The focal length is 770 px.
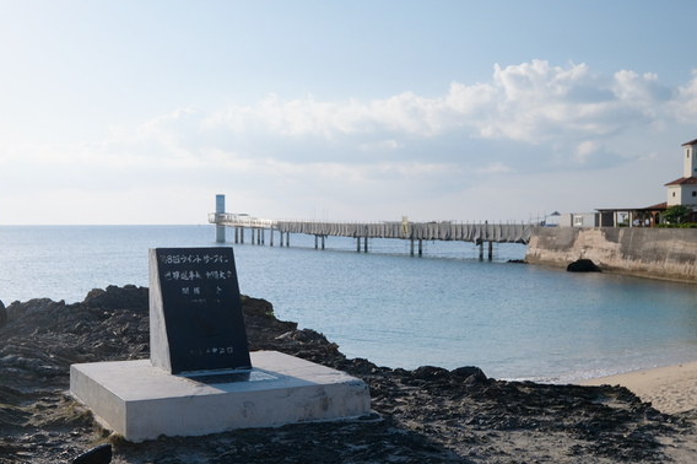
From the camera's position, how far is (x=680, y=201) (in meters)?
49.8

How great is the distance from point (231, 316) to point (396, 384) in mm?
2539

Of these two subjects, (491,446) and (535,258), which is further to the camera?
(535,258)

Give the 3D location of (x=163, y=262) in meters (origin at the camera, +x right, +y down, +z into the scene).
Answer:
(-1.76, 0.29, 7.19)

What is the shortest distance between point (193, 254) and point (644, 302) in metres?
25.9

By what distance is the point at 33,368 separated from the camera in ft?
28.5

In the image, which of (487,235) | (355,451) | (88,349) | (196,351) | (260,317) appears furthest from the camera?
(487,235)

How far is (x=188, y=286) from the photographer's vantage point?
285 inches

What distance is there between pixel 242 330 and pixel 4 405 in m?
2.30

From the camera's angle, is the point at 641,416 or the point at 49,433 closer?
the point at 49,433

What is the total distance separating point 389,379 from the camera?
928cm

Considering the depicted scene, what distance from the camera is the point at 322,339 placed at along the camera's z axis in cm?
1321

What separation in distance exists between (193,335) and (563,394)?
4.58 meters

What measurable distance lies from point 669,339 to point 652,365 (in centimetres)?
438

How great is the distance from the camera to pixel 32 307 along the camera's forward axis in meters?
14.8

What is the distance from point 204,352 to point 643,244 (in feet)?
128

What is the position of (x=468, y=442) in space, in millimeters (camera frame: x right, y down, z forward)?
(976, 1725, 6274)

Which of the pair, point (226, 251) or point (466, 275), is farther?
point (466, 275)

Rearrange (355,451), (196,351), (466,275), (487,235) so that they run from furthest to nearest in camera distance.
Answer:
(487,235), (466,275), (196,351), (355,451)

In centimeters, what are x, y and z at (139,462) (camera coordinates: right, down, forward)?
(-151, 166, 540)

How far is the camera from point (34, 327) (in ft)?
44.0

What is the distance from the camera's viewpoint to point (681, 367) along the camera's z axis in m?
14.9

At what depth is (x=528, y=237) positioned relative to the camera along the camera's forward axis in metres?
55.7
